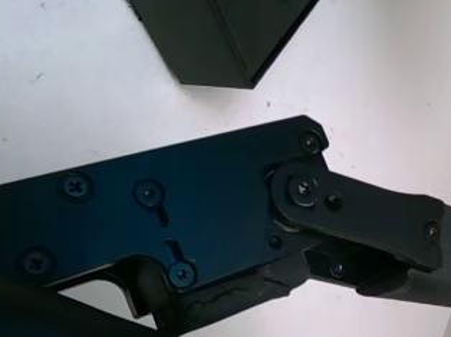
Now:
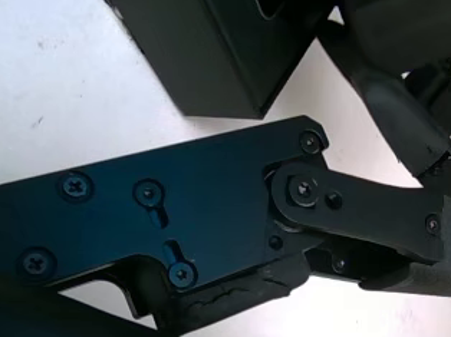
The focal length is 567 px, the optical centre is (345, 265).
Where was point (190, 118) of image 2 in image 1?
[184, 86]
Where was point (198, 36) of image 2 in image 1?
[193, 7]
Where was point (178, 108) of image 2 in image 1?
[173, 75]
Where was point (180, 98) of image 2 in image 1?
[175, 66]
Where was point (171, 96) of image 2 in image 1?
[166, 64]
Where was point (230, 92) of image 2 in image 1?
[222, 63]
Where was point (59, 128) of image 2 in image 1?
[56, 86]
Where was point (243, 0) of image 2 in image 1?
out of view
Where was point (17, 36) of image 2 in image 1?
out of view
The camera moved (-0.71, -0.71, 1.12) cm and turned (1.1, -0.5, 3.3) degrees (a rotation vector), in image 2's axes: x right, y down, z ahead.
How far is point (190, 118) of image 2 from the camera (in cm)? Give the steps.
Match in image 1: (184, 86)
Lens distortion: small
Corrected for the turn = (184, 86) rotated by (-1.1, 0.5, -3.3) degrees = (181, 108)
Disparity in y = 108 - 118 = -10 px
Pixels from centre = 108 - 265 = -157 px
Depth = (focal length * move down - pixels from centre * move ahead) / disparity = (567 * (-0.71) - (-157) * 1.12) / (-10) = (-402.57 - (-175.84)) / (-10) = -226.73 / (-10) = 22.7 cm
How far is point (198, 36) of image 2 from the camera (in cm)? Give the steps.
Match in image 1: (193, 7)
Lens distortion: small
Corrected for the turn = (193, 7) rotated by (-1.1, 0.5, -3.3) degrees = (185, 30)
Disparity in x = 185 - 198 = -13 px
Pixels from centre = 185 - 345 = -160 px
Depth = (focal length * move right - pixels from centre * move ahead) / disparity = (567 * (-0.71) - (-160) * 1.12) / (-13) = (-402.57 - (-179.2)) / (-13) = -223.37 / (-13) = 17.2 cm
